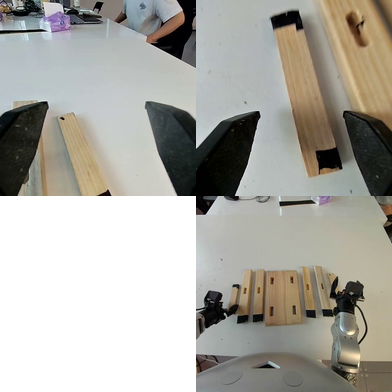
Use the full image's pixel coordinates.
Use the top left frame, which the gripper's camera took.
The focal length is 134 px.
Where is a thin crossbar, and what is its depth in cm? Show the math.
Position in the image: (80, 156)
Edges: (70, 161), (91, 152)
Size in pixels = sqrt((91 - 70)^2 + (161 - 152)^2) = 23 px
Actual size ≈ 2.3 cm
Depth = focal length * actual size / size in pixels = 134 * 2.3 / 23 = 13.4 cm
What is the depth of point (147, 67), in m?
0.348
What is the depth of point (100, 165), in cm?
14.6
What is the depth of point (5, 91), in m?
0.248
